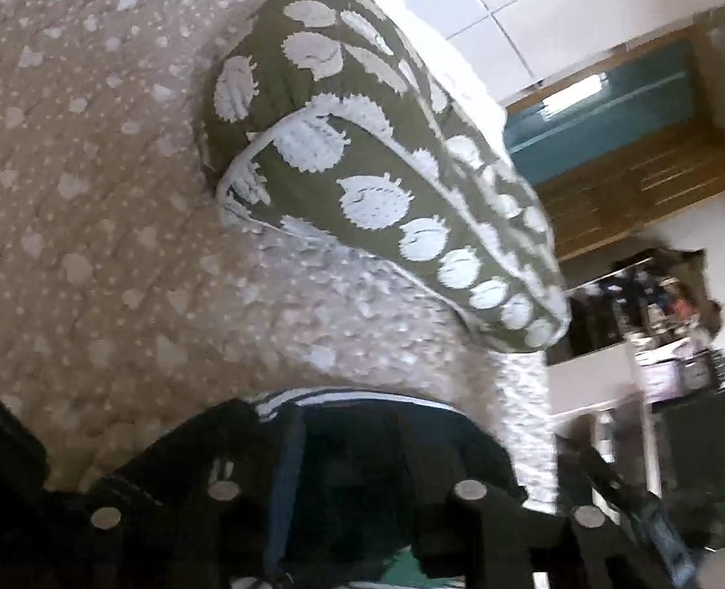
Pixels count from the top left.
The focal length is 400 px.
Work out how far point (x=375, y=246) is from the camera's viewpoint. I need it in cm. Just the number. 24.7
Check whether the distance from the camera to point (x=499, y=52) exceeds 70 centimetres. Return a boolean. true
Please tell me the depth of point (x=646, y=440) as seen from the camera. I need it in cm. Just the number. 112.2
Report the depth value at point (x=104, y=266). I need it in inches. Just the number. 6.0
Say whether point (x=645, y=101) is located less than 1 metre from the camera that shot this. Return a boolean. false
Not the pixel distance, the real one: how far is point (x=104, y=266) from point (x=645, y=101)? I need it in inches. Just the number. 136.2
